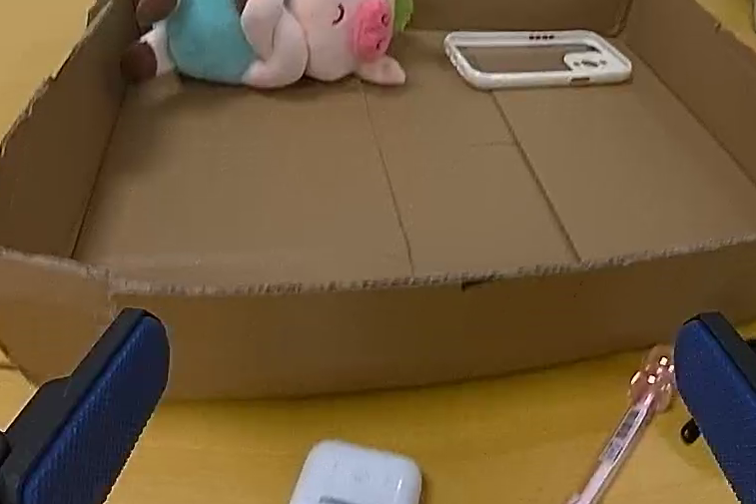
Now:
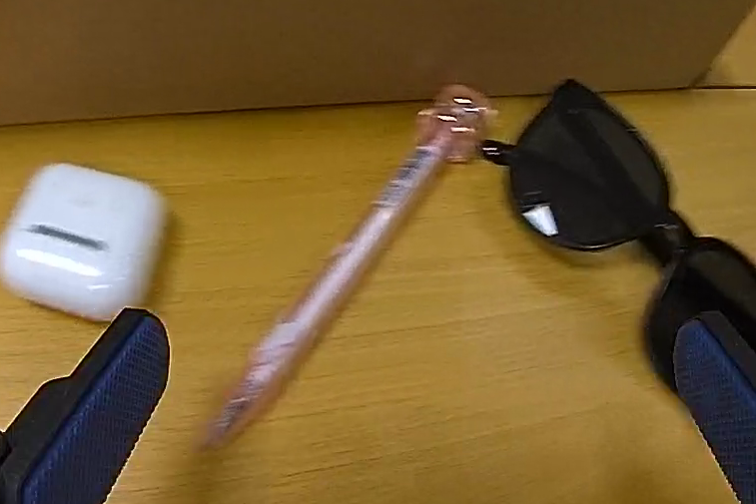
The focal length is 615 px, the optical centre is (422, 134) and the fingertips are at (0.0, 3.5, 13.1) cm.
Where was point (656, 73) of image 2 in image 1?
out of view
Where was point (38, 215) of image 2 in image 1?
[323, 488]
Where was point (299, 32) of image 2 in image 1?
[524, 330]
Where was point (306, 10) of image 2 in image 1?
[531, 317]
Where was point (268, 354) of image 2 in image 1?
out of view
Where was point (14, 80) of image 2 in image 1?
[282, 373]
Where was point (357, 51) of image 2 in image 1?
[569, 334]
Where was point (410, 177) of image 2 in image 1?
[625, 434]
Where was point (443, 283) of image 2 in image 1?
out of view
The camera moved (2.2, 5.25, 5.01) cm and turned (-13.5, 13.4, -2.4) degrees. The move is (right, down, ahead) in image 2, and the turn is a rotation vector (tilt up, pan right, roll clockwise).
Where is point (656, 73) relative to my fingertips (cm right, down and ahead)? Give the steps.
Match in image 1: out of view, so can't triangulate
Estimated depth ≈ 29.2 cm
Right of the camera ≈ 11.8 cm
Down from the camera ≈ -3.1 cm
Offset = (right, down, depth) − fingertips = (11.8, -3.1, 29.2) − (0.0, 3.5, 13.1) = (11.8, -6.6, 16.1) cm
Between the fingers? no
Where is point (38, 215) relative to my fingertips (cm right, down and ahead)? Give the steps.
Match in image 1: (323, 488)
Lens distortion: too large to triangulate
Estimated depth ≈ 14.1 cm
Right of the camera ≈ -10.3 cm
Down from the camera ≈ 2.2 cm
Offset = (right, down, depth) − fingertips = (-10.3, 2.2, 14.1) − (0.0, 3.5, 13.1) = (-10.3, -1.3, 1.0) cm
Between the fingers? no
